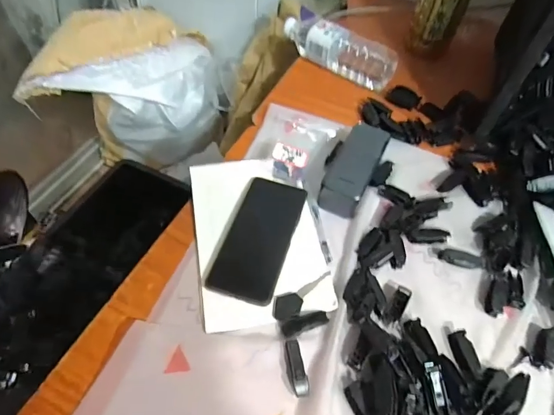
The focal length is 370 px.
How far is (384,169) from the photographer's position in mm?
523

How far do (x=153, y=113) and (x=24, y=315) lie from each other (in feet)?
1.889

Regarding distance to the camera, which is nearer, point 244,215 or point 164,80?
point 244,215

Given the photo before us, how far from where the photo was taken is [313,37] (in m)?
0.625

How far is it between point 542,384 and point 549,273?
12.6 cm

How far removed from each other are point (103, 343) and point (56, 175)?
893 mm

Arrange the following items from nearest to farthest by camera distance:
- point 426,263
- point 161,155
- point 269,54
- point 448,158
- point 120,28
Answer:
point 426,263 → point 448,158 → point 269,54 → point 120,28 → point 161,155

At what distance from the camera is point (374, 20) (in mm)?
763

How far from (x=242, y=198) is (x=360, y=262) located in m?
0.170

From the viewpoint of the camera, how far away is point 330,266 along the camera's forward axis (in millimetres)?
448

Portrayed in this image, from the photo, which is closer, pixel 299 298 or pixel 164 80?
pixel 299 298

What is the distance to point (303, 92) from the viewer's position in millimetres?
619

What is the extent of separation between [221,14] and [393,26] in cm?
60.9

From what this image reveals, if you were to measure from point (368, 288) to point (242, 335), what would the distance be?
149 mm

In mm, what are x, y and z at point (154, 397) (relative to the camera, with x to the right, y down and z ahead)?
(-121, 187, 367)

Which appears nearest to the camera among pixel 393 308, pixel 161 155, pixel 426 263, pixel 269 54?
pixel 393 308

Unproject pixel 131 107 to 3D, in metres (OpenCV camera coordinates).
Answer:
(-0.380, -0.262, 0.972)

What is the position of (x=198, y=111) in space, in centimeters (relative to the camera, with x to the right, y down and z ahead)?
(-21.7, -26.9, 103.7)

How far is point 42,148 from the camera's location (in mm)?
1381

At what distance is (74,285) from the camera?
747 millimetres

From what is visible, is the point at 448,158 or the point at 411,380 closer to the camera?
the point at 411,380

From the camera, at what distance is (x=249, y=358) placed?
39.1cm

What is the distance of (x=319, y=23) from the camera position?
63.2 centimetres
